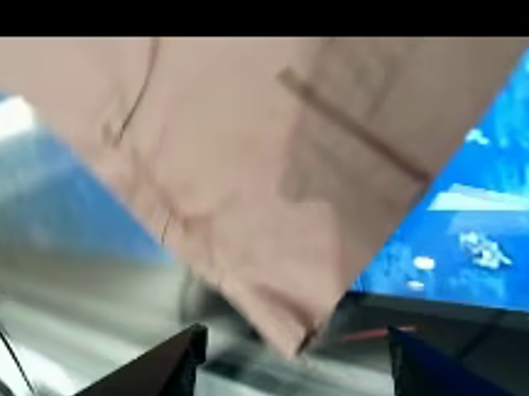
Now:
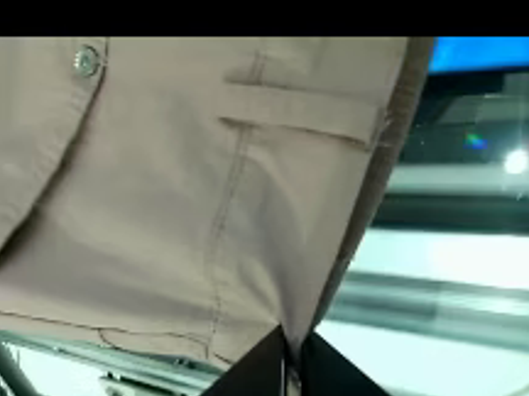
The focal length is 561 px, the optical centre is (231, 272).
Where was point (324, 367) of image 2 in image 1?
on the gripper
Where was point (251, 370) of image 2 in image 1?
on the gripper
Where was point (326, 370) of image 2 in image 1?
on the gripper
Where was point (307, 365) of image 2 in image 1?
on the gripper
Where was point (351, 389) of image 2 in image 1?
on the gripper
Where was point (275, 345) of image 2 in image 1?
on the gripper
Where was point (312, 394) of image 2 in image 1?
on the gripper
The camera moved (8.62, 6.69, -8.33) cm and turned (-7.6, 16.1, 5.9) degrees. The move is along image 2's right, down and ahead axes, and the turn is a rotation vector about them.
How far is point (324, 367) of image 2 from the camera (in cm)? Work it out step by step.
Match in image 1: it moves with the camera, so can't triangulate
Depth: about 13.3 cm
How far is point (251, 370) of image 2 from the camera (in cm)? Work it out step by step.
Match in image 1: it moves with the camera, so can't triangulate
Depth: about 13.1 cm
